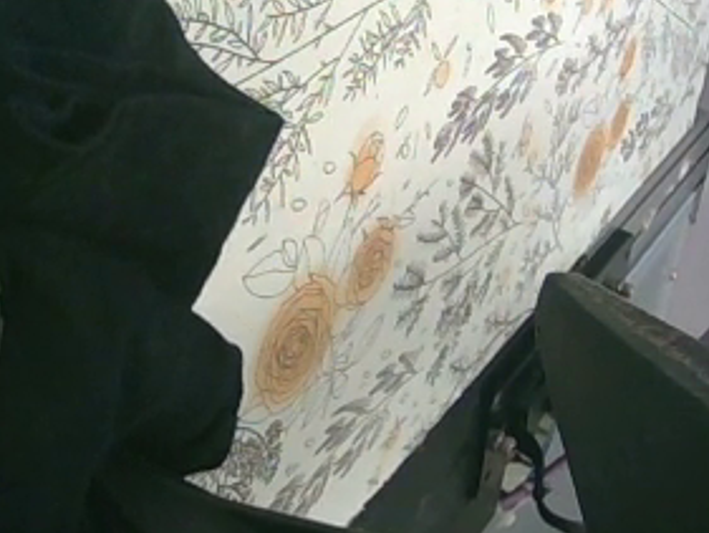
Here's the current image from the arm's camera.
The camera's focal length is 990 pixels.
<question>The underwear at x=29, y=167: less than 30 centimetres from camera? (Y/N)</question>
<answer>Y</answer>
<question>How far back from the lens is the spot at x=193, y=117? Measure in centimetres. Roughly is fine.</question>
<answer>17</answer>
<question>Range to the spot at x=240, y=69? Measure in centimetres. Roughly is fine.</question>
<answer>22</answer>
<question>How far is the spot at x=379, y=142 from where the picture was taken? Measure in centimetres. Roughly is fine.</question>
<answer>29</answer>
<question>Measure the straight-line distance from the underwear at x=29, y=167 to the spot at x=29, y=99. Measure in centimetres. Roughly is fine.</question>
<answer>1</answer>
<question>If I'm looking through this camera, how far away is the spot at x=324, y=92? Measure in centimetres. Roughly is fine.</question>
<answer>26</answer>
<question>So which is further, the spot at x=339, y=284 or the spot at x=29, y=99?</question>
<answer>spot at x=339, y=284</answer>
